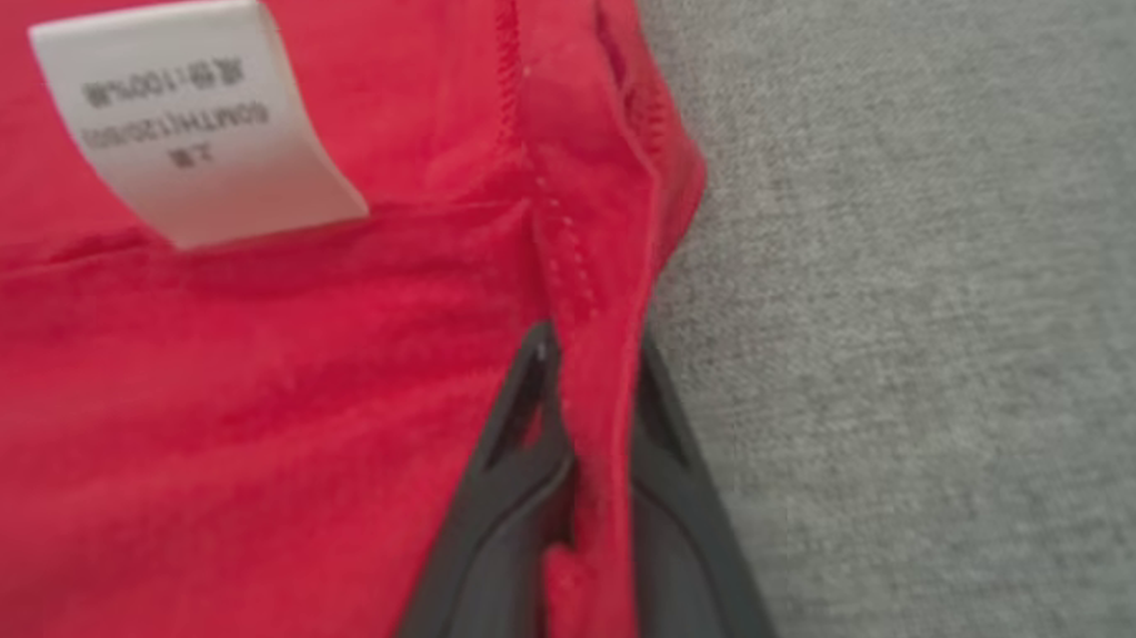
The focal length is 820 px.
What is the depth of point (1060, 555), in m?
0.073
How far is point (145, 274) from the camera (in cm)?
11.1
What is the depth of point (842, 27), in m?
0.119
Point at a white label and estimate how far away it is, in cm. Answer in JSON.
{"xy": [171, 75], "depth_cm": 8.4}
